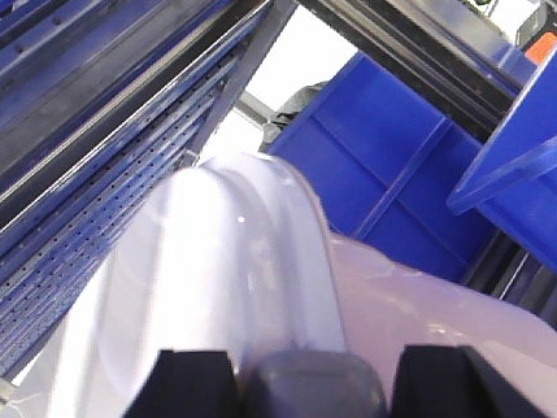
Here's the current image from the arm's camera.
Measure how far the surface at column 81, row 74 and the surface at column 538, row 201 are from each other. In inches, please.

About 15.5 in

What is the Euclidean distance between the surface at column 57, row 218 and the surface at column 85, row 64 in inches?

About 24.7 in

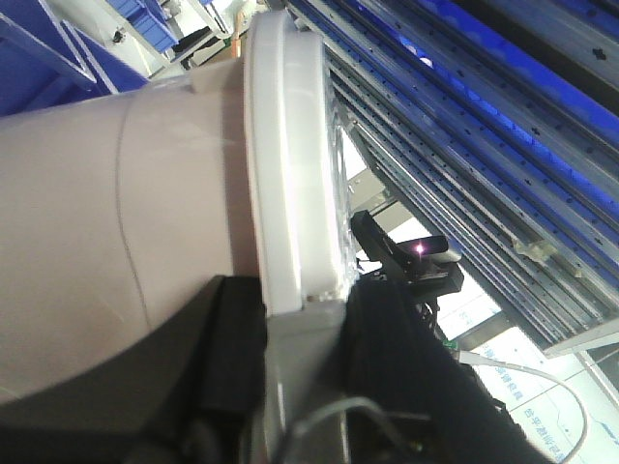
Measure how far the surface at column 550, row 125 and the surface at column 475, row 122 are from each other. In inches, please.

About 6.3 in

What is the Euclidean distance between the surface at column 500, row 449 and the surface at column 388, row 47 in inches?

About 27.0 in

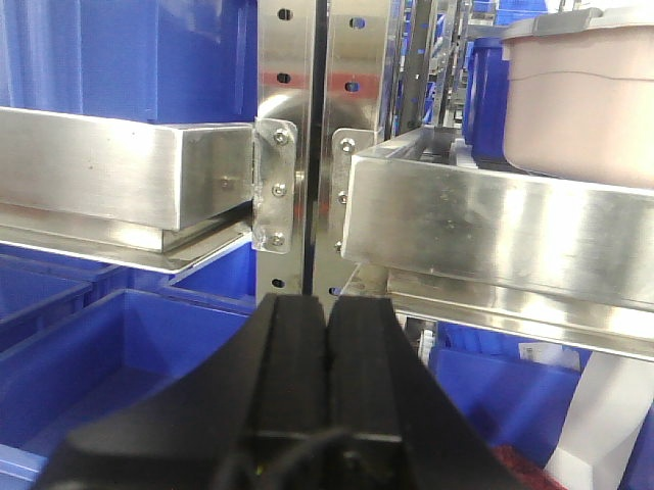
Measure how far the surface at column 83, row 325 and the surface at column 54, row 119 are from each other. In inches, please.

About 25.8 in

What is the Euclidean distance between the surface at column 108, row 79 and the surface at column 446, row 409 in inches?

About 16.8 in

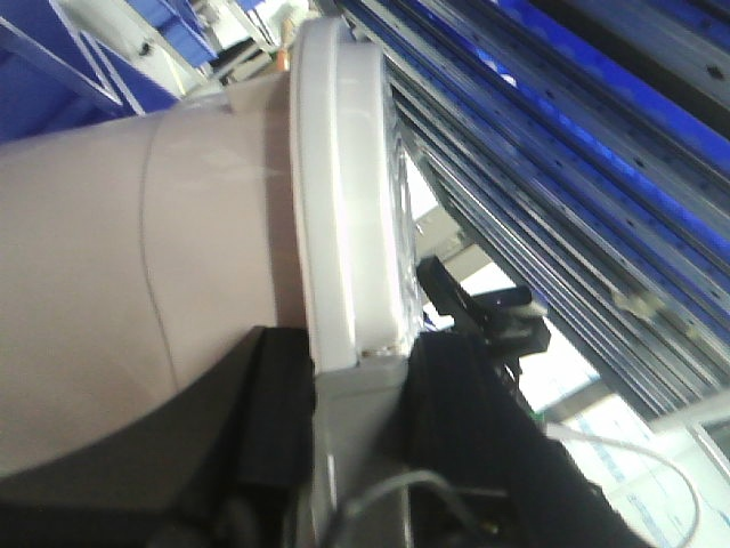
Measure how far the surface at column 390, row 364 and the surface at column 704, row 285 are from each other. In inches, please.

About 23.1 in

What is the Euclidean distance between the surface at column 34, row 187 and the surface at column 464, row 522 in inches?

About 4.3 in

